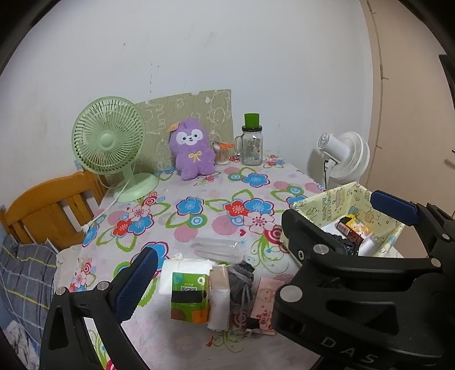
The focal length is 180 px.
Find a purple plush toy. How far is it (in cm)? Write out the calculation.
Pixel: (195, 159)
Edge pixels: (174, 154), (208, 143)
Size in pixels = √((208 - 174)² + (154 - 143)²) = 36 px
Physical size ≈ 12.0 cm
Distance = focal length × physical size / size in pixels = 180 × 12.0 / 36 = 60.0 cm
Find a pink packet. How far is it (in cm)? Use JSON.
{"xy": [263, 307], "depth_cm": 21.4}
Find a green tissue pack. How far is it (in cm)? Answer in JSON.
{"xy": [190, 288], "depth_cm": 21.4}
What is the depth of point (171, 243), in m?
0.34
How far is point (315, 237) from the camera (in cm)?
7.9
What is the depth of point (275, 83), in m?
0.62
